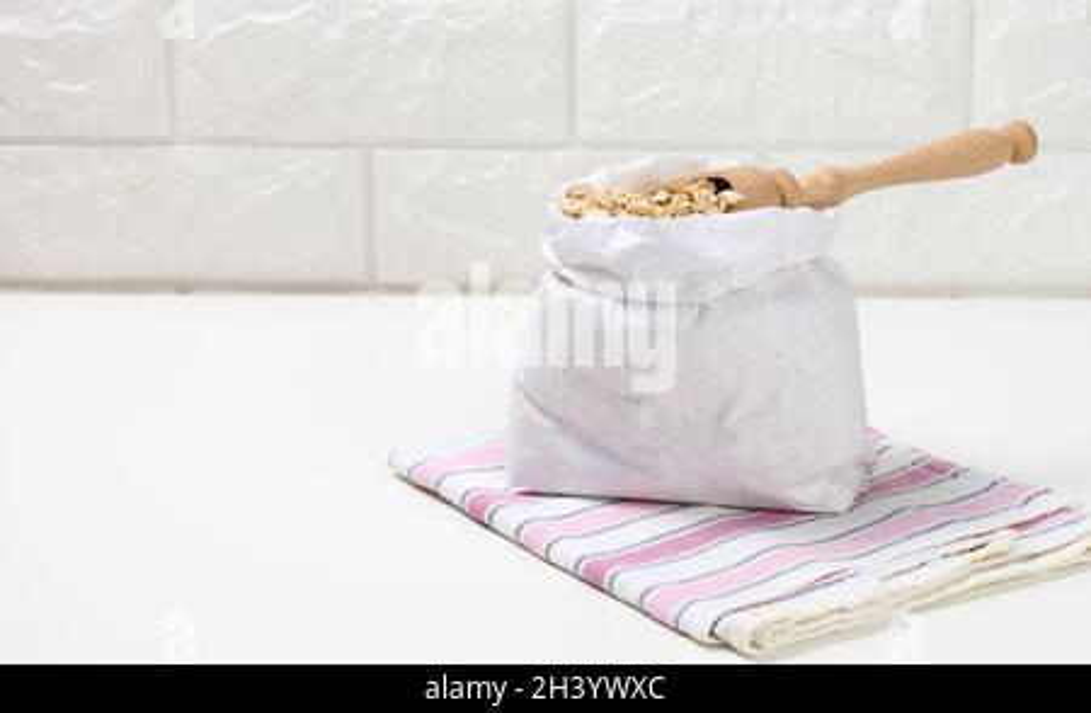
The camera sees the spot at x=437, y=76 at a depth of 1.78 m.
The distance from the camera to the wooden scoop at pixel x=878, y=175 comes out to 1.32 m.
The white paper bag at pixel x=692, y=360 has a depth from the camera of 1.27 m.
